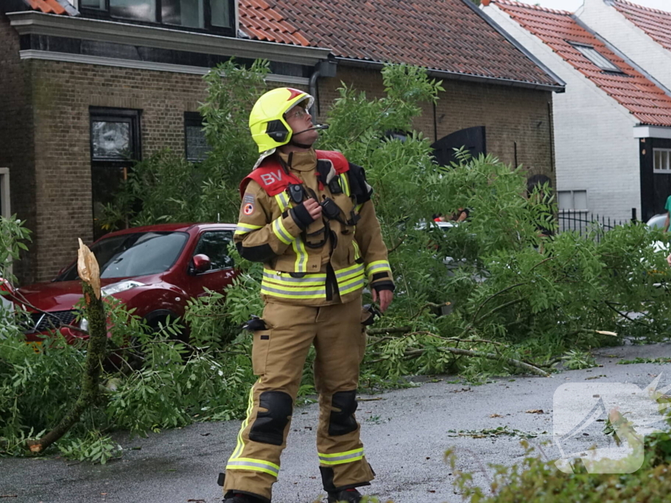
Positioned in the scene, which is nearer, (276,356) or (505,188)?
(276,356)

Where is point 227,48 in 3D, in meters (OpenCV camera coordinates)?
(-1.82, -3.43, 17.75)

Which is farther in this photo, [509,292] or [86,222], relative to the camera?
[86,222]

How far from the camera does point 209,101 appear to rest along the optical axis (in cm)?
1514

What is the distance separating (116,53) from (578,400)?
1347 cm

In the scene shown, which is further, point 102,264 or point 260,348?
point 102,264

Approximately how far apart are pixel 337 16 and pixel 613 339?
480 inches

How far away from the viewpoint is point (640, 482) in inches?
121

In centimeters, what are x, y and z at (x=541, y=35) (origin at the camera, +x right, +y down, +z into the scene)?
(596, -623, 3023)

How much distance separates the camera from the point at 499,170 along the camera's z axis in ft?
36.2

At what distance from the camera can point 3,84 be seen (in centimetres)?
1544

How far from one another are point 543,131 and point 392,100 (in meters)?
15.5

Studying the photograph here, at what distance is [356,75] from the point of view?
2081 centimetres

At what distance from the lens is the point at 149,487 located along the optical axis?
19.9 ft

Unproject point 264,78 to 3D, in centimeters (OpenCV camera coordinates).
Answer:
(-104, -252, 1528)

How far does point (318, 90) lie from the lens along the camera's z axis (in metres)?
19.7

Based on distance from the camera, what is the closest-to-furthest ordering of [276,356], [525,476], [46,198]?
[525,476] → [276,356] → [46,198]

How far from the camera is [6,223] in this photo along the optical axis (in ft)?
25.4

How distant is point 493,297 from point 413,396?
2.16 m

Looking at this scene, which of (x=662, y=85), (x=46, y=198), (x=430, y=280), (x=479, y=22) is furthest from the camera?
(x=662, y=85)

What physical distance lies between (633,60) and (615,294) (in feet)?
78.3

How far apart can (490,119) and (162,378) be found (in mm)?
18472

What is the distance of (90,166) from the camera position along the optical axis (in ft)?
51.9
